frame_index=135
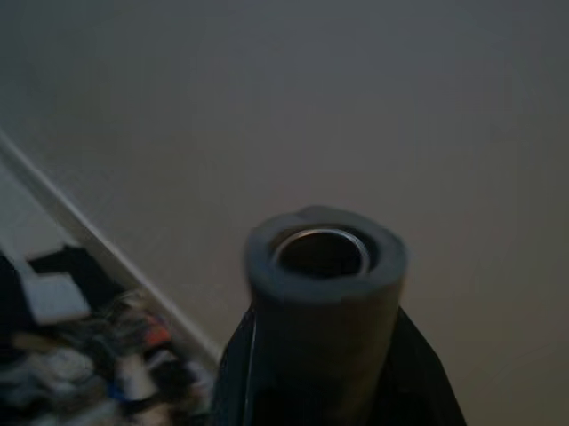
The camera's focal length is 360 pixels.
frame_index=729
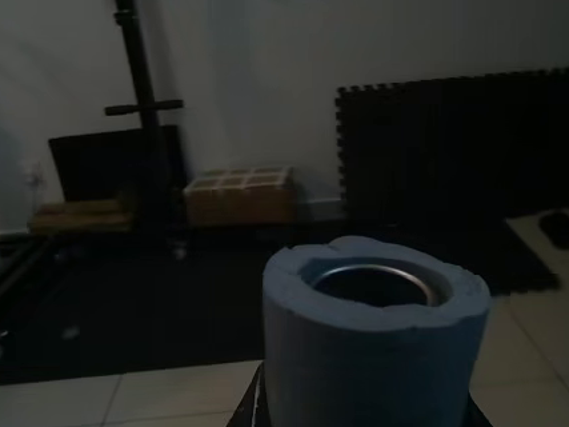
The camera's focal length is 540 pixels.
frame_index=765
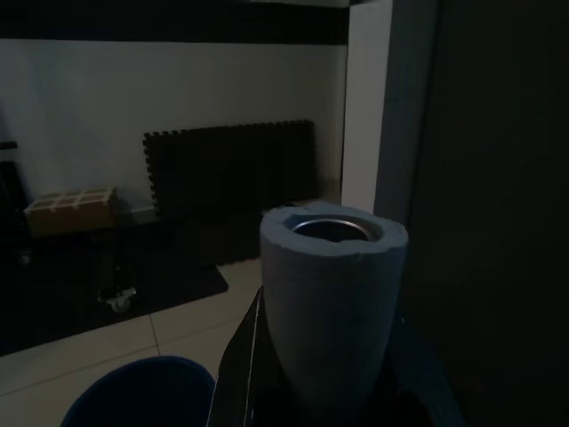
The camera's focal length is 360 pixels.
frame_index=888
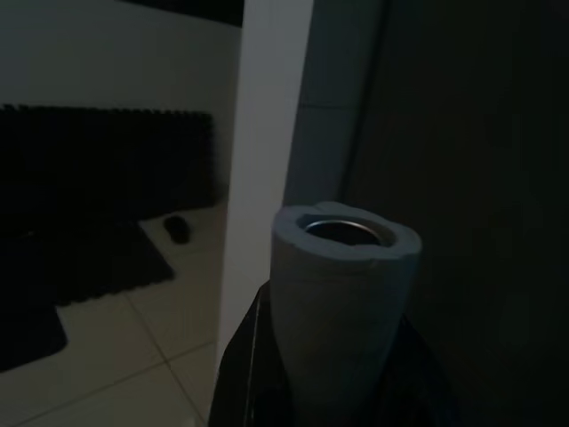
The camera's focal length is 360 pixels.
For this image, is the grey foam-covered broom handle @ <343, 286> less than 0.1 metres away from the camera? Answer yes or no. yes
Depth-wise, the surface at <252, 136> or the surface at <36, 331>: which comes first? Going with the surface at <252, 136>.
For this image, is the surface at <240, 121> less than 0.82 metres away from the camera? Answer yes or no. yes
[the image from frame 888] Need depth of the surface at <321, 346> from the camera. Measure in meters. Somewhere near 0.061 metres.
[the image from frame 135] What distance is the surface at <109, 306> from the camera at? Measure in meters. 0.756 metres.
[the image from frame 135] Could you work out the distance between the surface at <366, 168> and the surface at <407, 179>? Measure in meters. 0.054 metres
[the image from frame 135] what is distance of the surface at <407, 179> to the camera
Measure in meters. Looks like 0.443 metres.
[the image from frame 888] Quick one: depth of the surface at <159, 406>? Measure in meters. I'd estimate 0.829 metres.
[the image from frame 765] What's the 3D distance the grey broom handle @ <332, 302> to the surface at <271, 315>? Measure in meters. They're about 0.013 metres apart.
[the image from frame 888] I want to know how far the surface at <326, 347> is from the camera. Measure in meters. It's about 0.061 metres away.
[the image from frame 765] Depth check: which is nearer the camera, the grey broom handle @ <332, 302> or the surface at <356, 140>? That would be the grey broom handle @ <332, 302>.
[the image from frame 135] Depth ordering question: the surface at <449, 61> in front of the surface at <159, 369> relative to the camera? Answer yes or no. yes
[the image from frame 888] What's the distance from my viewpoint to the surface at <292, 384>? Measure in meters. About 0.064 metres.
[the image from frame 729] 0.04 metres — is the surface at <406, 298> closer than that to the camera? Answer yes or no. no
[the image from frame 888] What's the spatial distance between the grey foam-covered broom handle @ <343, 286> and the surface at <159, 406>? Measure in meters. Straight line: 0.937 metres.
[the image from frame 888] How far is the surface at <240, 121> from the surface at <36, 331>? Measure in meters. The distance is about 0.822 metres.
